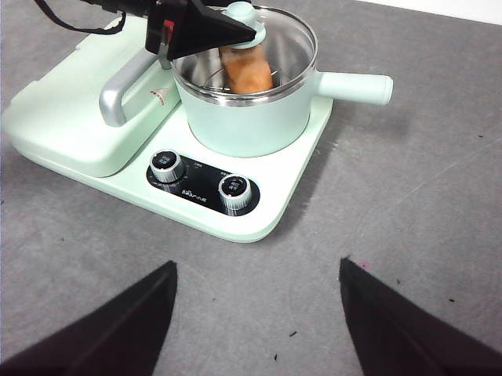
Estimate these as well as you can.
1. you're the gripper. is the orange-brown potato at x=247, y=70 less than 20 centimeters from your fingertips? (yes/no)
No
